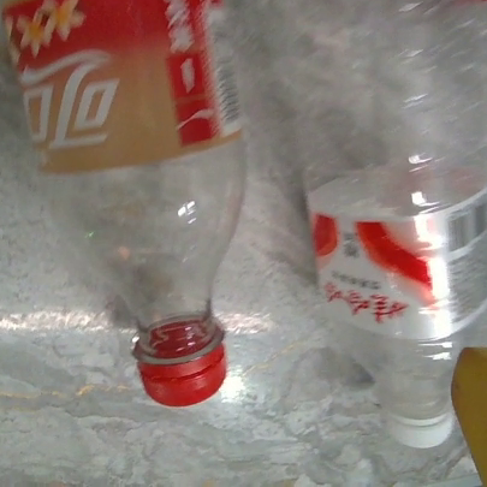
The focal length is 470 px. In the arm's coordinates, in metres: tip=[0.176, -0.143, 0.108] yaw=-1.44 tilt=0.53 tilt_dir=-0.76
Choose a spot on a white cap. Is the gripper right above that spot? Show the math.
White cap: at (420, 432)
Spot straight below the gripper: (137, 292)
Error right in the picture ~ 0.125 m
Error up in the picture ~ -0.081 m
Picture right, in the arm's axes = (cos(yaw), sin(yaw)) = (cos(-1.44), sin(-1.44)) = (0.130, -0.991)
Picture up, in the arm's axes = (-sin(yaw), cos(yaw)) = (0.991, 0.130)
Move = error right * picture right + error up * picture up = 0.125 * (0.130, -0.991) + (-0.081) * (0.991, 0.130) = (-0.064, -0.134) m
New position = tip + move = (0.176, -0.143) + (-0.064, -0.134) = (0.112, -0.277) m
Distance to move = sqrt((-0.064)**2 + (-0.134)**2) = 0.148 m
Lined up (within 0.02 m)? 0.148 >= 0.02, so no
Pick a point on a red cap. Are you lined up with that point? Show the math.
Red cap: at (184, 379)
Spot straight below the gripper: (137, 292)
Error right in the picture ~ 0.014 m
Error up in the picture ~ -0.029 m
Picture right, in the arm's axes = (cos(yaw), sin(yaw)) = (cos(-1.44), sin(-1.44)) = (0.130, -0.991)
Picture up, in the arm's axes = (-sin(yaw), cos(yaw)) = (0.991, 0.130)
Move = error right * picture right + error up * picture up = 0.014 * (0.130, -0.991) + (-0.029) * (0.991, 0.130) = (-0.027, -0.018) m
New position = tip + move = (0.176, -0.143) + (-0.027, -0.018) = (0.149, -0.161) m
Distance to move = sqrt((-0.027)**2 + (-0.018)**2) = 0.032 m
Lined up (within 0.02 m)? 0.032 >= 0.02, so no
